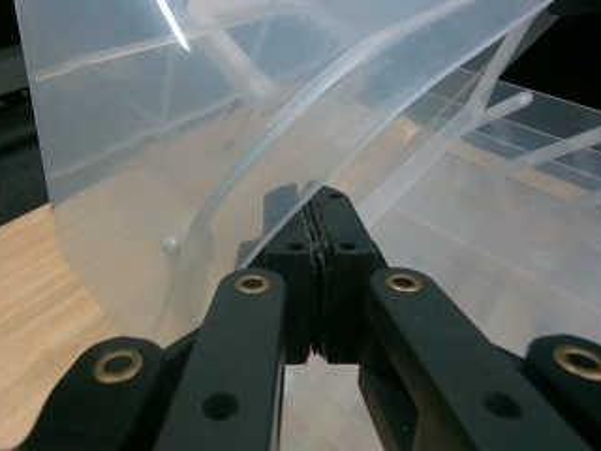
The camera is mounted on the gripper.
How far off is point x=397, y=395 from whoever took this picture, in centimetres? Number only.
7.6
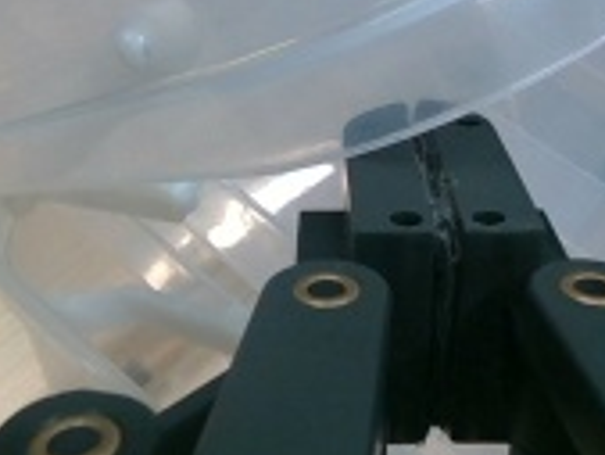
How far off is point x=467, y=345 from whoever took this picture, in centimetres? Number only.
8.7
